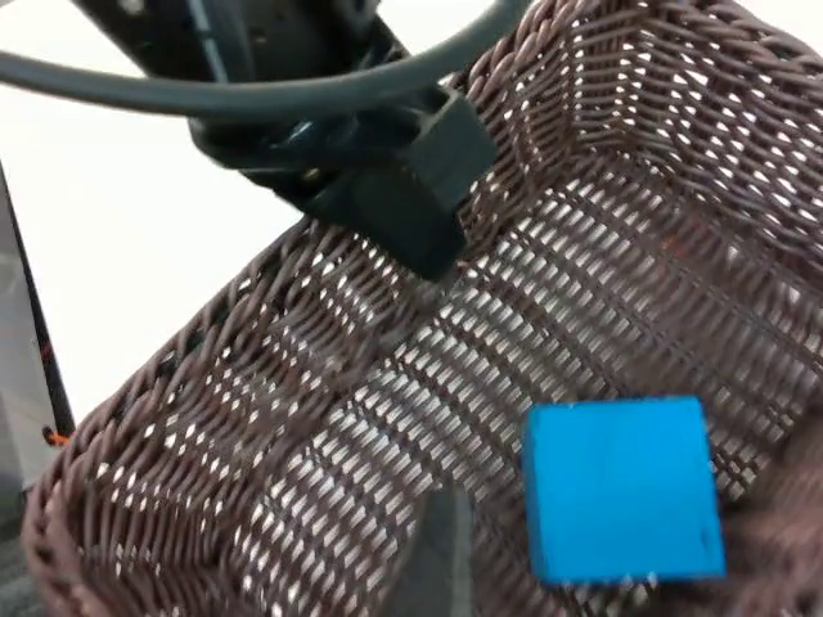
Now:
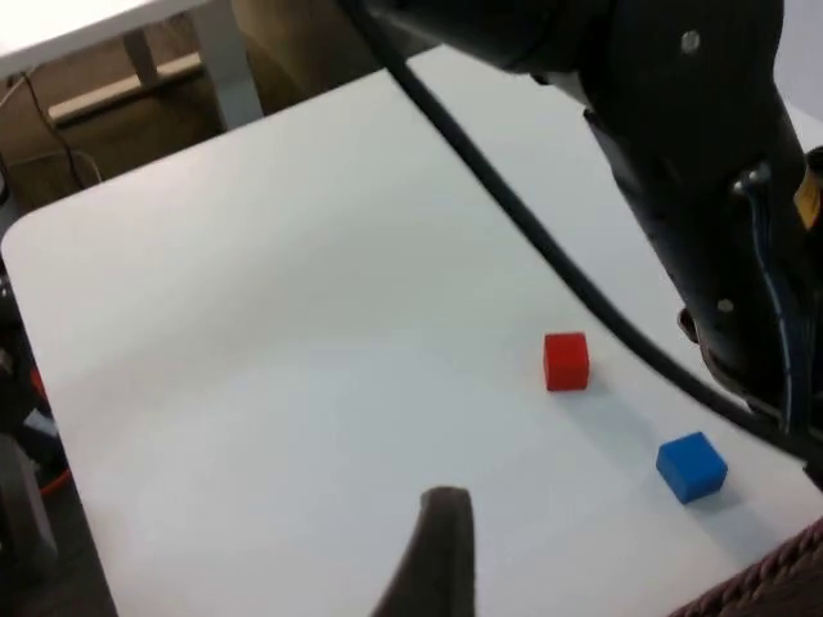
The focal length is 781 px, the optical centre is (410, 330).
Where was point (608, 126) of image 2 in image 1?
moved
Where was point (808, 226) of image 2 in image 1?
moved
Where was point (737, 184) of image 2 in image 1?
moved
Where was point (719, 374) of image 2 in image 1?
moved
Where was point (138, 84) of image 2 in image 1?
out of view
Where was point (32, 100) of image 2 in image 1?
out of view
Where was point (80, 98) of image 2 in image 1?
out of view
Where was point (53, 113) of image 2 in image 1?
out of view
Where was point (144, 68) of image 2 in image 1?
out of view
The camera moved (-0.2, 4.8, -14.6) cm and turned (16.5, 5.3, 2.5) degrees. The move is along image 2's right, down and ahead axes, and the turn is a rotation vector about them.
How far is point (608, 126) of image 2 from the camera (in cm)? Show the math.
In image 1: it moved, so can't triangulate
Depth by eye ≈ 23.4 cm
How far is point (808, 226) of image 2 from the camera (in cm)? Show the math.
In image 1: it moved, so can't triangulate
Depth by eye ≈ 26.0 cm
